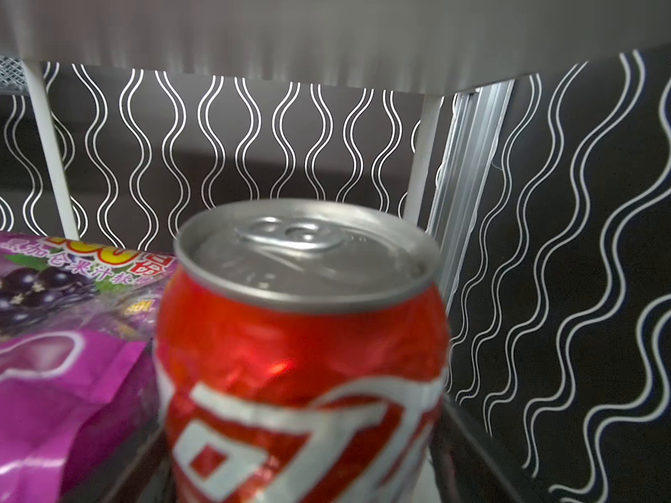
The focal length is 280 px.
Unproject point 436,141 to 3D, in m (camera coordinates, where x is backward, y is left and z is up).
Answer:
(-0.348, -0.118, 0.124)

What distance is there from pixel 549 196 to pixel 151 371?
0.306 meters

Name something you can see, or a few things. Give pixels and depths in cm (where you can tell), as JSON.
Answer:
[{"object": "purple packet", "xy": [8, 382], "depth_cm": 7.1}, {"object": "soda can", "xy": [303, 348]}]

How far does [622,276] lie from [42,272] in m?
0.339

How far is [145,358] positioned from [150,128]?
11.40 inches

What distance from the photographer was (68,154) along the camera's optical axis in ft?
0.932

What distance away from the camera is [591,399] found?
0.723 ft

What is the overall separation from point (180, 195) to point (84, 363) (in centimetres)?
27.9

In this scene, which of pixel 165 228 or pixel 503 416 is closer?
pixel 503 416

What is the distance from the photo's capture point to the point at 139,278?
0.143 meters

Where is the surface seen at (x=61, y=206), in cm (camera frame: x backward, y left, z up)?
(-20.6, 22.4, 3.5)

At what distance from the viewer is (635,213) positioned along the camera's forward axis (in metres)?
0.198

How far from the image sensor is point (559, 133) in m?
0.250

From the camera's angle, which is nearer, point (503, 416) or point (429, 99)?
point (429, 99)

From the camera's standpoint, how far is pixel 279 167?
329 millimetres

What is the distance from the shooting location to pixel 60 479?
2.28 inches

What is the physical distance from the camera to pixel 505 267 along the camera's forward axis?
303mm
